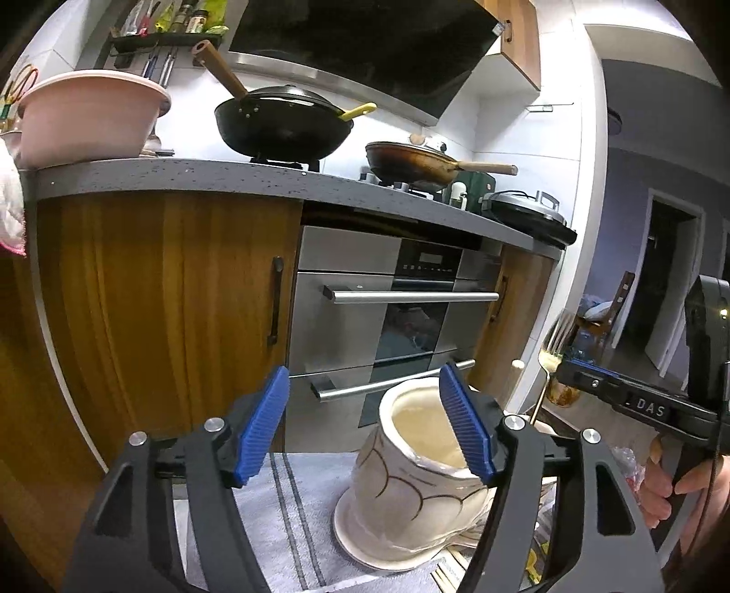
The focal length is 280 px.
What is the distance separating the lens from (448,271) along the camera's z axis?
636mm

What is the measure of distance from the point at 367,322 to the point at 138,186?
476 millimetres

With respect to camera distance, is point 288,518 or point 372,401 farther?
point 372,401

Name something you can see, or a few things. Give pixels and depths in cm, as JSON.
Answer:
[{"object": "steel oven", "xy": [393, 319], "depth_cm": 60.1}, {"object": "fork", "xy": [552, 351], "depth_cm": 21.3}, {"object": "grey striped cloth", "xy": [292, 511], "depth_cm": 19.1}]

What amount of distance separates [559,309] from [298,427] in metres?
1.038

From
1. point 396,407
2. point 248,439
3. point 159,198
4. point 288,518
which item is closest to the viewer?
point 248,439

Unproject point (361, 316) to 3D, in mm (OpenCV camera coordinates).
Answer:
(-1, 33, 553)

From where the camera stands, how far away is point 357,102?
90.0cm

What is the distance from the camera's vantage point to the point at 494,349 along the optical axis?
90.8cm

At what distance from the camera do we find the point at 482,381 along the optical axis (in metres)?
0.959

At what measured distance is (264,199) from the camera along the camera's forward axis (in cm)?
38.1

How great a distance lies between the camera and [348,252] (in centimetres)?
48.7

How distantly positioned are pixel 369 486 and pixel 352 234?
40.9 cm

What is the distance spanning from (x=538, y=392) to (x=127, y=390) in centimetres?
154.6

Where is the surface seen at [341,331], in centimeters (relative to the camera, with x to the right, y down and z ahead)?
(-4.0, 6.2, 54.2)

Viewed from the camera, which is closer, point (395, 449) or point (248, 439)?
point (248, 439)

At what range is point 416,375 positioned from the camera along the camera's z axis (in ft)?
2.154

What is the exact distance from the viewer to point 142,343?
13.73 inches
